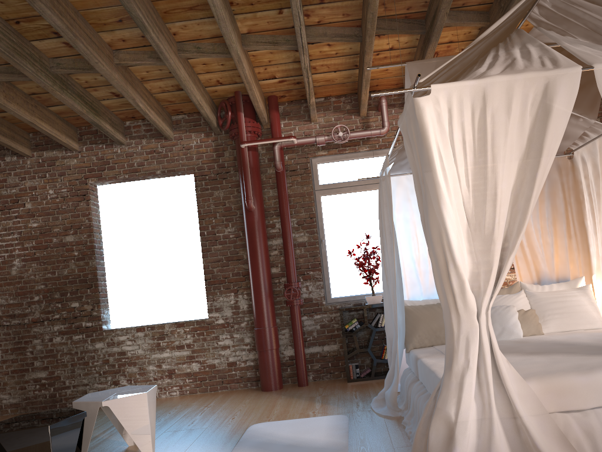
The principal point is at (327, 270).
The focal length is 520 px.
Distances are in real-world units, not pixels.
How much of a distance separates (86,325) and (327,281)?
296 cm

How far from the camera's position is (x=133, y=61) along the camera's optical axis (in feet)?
15.5

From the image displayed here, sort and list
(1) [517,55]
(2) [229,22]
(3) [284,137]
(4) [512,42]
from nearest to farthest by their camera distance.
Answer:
(1) [517,55] → (4) [512,42] → (2) [229,22] → (3) [284,137]

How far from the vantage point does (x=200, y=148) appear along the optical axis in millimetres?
6280

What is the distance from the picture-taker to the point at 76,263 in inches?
248

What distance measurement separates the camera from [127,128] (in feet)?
20.7

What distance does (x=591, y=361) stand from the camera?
3053 millimetres

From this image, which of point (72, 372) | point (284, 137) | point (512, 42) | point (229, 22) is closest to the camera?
point (512, 42)

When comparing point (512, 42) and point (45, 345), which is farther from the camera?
point (45, 345)

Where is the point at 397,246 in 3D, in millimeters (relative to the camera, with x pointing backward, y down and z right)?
(-4393, -203, 595)

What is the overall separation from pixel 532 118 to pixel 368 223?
11.9 ft

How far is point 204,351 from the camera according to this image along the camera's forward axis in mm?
6217

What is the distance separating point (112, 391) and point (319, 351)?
2.66m

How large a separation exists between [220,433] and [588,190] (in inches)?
153

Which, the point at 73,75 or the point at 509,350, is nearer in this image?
the point at 509,350

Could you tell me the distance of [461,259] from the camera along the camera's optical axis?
264cm

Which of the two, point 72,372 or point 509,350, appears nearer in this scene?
point 509,350

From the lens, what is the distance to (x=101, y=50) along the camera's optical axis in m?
4.44

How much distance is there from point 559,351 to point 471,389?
1247 millimetres

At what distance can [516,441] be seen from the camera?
2.63m

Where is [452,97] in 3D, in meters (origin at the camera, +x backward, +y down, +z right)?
(-2.68, -0.90, 0.65)

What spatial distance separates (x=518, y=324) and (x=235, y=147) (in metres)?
3.85

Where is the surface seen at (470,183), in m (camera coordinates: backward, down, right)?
(-2.72, -0.46, 0.75)
